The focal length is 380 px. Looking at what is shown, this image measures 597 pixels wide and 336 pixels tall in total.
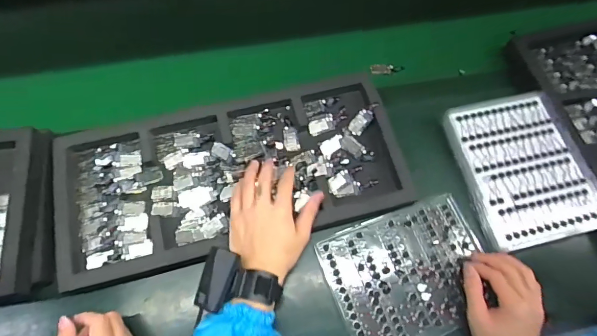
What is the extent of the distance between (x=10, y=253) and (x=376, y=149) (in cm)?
50.5

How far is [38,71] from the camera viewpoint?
27.66 inches

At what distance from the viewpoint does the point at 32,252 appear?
475mm

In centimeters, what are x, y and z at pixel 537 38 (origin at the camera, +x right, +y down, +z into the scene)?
(40.9, -22.2, 64.3)

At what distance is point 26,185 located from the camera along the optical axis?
0.491 metres

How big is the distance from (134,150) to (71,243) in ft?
0.492

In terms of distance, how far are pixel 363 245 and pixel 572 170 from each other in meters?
0.341

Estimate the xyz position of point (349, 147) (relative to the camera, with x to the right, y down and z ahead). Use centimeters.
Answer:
(7.8, -3.1, 57.0)

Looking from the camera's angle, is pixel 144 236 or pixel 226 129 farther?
pixel 226 129

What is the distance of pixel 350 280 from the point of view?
511mm

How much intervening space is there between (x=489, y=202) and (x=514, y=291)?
12.5 centimetres

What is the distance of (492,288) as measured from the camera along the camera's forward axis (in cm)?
47.4

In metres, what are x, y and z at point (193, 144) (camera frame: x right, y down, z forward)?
(-0.158, -0.036, 0.566)

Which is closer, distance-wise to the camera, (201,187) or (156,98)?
(201,187)

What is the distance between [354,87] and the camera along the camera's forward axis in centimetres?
60.7

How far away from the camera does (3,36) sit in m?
0.688

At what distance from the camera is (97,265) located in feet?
1.620

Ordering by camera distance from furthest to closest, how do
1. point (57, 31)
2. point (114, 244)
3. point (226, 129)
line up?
point (57, 31)
point (226, 129)
point (114, 244)

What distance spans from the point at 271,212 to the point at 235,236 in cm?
5.4

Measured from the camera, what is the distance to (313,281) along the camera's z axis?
0.511 metres

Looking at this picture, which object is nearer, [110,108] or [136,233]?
[136,233]

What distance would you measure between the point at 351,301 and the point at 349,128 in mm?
256

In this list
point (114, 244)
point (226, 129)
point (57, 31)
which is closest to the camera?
point (114, 244)
